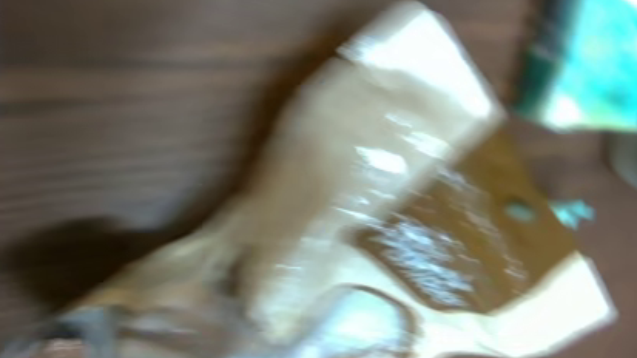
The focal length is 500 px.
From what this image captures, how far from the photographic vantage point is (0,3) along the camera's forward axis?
0.166 m

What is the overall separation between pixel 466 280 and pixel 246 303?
82mm

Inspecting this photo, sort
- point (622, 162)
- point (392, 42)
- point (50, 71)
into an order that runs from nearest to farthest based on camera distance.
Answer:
point (392, 42)
point (50, 71)
point (622, 162)

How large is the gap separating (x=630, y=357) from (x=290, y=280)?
0.992 feet

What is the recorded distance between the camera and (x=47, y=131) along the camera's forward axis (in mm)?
186

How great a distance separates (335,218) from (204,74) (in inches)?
3.05

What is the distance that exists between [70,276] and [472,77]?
18.2 cm

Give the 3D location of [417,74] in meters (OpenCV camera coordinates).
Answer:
(0.030, -0.032, 0.158)

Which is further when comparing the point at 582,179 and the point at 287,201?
the point at 582,179

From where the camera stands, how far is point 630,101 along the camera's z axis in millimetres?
217

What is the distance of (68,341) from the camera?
0.196m

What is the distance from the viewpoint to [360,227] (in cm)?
16.7

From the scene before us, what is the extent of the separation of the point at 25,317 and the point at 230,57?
148mm

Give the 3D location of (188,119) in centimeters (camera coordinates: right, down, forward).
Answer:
(-5.1, -2.3, 19.9)

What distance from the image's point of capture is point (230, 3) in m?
0.185

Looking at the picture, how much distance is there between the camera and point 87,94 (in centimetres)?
18.5

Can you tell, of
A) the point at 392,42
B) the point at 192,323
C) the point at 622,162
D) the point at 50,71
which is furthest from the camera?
the point at 622,162

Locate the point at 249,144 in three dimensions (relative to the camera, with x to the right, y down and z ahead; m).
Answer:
(-0.029, -0.014, 0.210)

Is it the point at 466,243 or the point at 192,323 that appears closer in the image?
the point at 466,243

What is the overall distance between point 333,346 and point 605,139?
17.5 cm

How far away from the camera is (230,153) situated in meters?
0.209

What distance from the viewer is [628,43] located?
0.205m

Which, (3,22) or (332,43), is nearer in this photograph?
(3,22)
